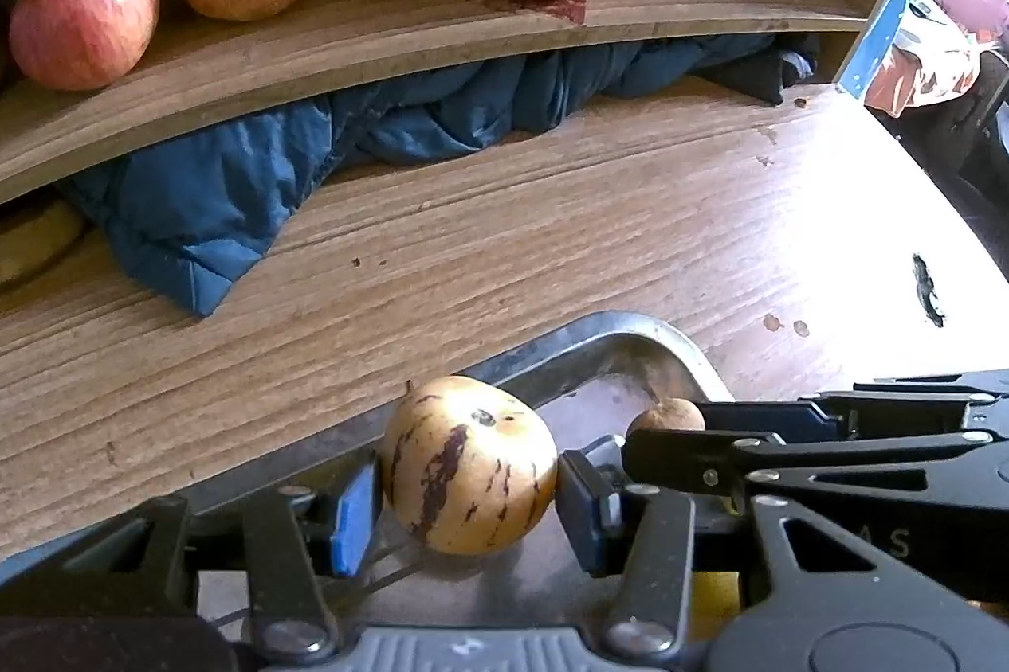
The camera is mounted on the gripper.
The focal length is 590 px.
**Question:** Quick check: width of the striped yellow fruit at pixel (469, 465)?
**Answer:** about 0.045 m

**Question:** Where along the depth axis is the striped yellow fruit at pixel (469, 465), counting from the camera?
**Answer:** about 0.136 m

